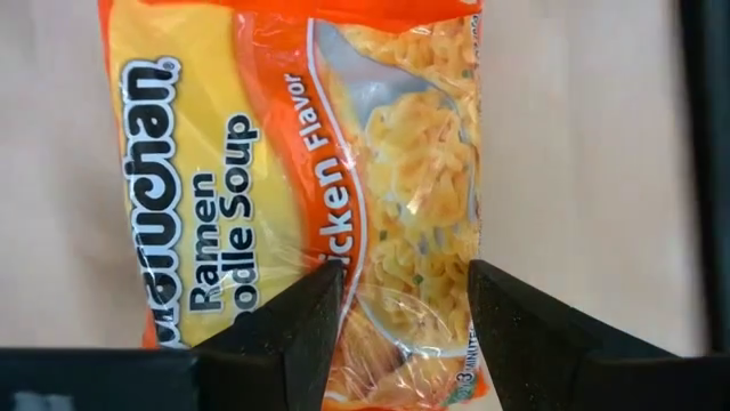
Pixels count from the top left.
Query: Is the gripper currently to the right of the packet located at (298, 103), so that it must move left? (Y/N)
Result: Y
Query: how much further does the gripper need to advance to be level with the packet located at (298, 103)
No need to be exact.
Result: Still 2 cm.
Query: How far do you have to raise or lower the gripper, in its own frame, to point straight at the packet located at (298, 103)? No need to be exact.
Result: Shift 5 cm up to line up.
